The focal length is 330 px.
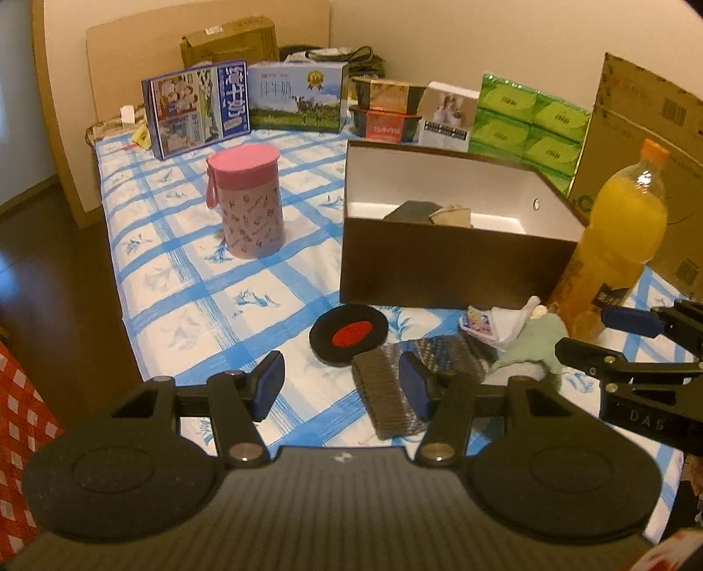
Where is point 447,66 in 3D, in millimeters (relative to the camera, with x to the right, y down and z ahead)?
(462, -936, 1175)

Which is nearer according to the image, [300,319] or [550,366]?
[550,366]

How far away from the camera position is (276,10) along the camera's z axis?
126.0 centimetres

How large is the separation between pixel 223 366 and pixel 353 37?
1.832m

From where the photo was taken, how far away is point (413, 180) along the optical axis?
526 millimetres

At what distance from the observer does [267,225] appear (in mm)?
419

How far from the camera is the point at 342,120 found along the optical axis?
2.878 feet

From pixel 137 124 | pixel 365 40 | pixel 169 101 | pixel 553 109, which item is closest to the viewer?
pixel 553 109

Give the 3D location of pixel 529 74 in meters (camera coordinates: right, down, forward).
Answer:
(0.718, -0.784, 0.926)

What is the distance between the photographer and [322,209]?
21.14 inches

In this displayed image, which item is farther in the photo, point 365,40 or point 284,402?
point 365,40

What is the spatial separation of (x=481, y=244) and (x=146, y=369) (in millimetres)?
378

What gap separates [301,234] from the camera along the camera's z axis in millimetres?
482

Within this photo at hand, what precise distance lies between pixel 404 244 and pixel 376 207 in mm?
249

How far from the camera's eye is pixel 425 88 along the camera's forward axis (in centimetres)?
72.5

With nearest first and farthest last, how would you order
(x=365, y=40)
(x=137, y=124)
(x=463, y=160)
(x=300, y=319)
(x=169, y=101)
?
(x=300, y=319) → (x=463, y=160) → (x=169, y=101) → (x=137, y=124) → (x=365, y=40)

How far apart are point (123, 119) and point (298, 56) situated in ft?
2.722

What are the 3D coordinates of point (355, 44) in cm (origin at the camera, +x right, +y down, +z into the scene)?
(7.2, -128.5, 147.3)

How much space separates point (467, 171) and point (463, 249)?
254 millimetres

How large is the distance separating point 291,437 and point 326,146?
69.9 centimetres

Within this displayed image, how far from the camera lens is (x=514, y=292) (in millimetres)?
361

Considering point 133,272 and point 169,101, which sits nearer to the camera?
point 133,272

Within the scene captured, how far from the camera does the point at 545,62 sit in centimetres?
84.7
